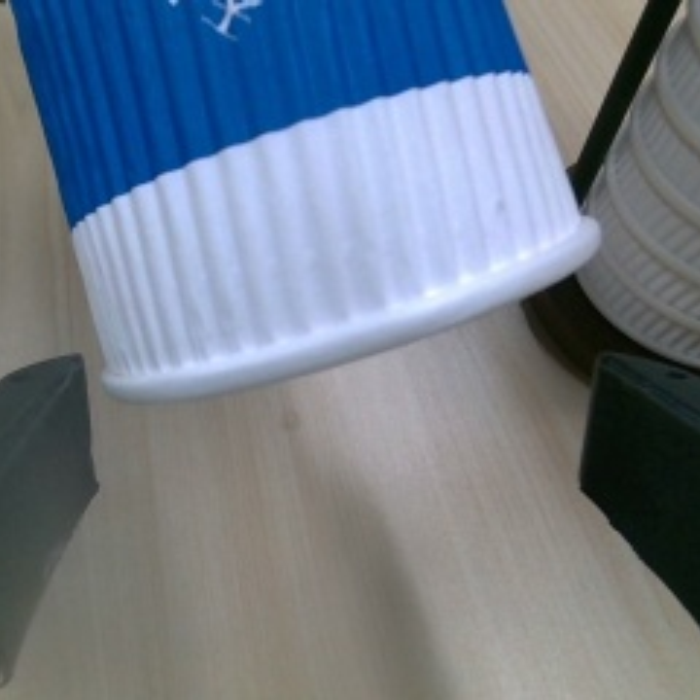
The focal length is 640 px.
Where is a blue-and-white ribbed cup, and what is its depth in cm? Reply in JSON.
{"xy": [316, 196], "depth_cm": 6.2}
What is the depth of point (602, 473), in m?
0.081
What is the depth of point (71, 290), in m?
0.216
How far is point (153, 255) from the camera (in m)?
0.069
